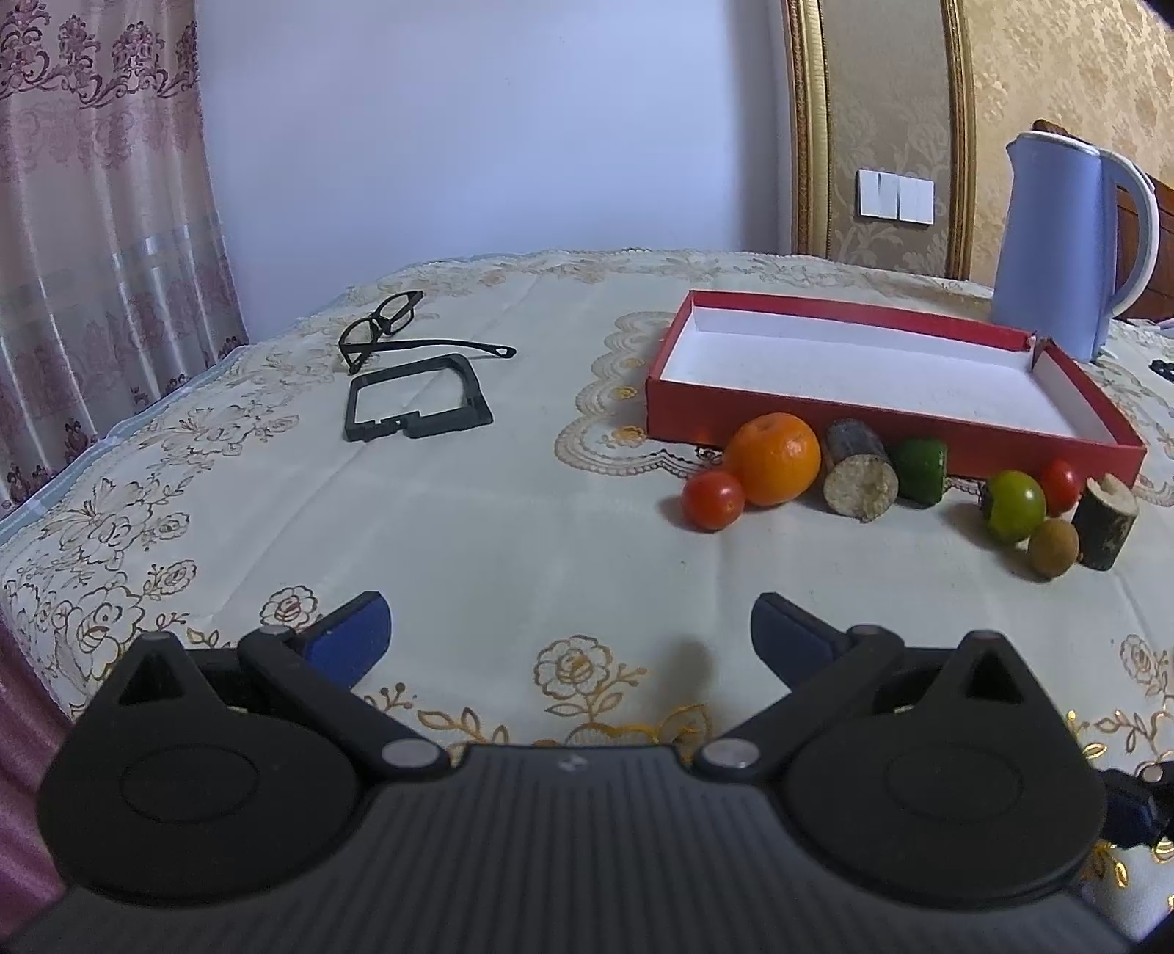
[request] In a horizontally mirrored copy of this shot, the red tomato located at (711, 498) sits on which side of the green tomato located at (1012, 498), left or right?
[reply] right
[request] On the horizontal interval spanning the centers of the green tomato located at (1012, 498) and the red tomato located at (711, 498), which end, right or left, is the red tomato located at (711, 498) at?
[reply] left
